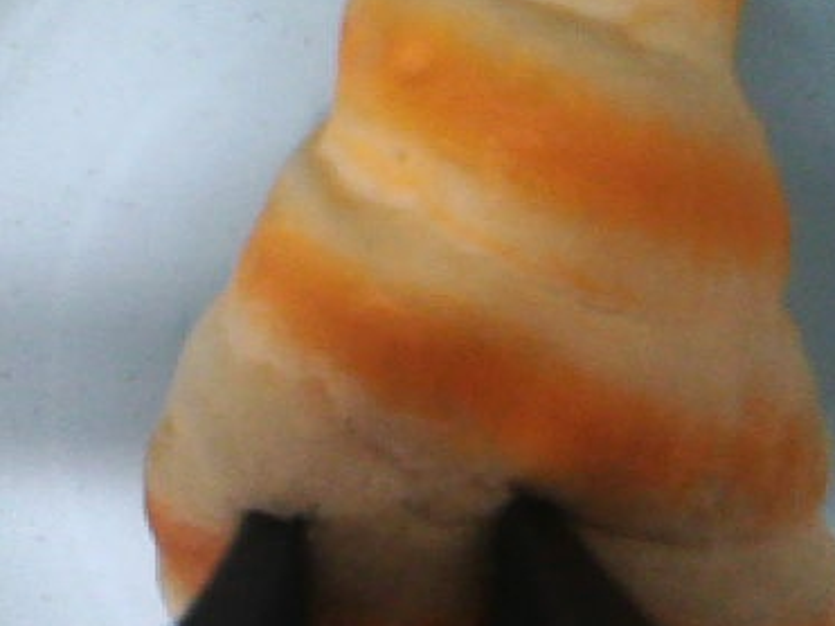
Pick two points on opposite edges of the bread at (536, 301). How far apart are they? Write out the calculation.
True size ≈ 6.7 cm
Edge pixels: (181, 361), (789, 259)
Size in pixels = √((789 - 181)² + (361 - 259)²) = 616 px
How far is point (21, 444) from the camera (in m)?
0.146
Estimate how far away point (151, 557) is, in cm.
15.2
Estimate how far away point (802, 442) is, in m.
0.120
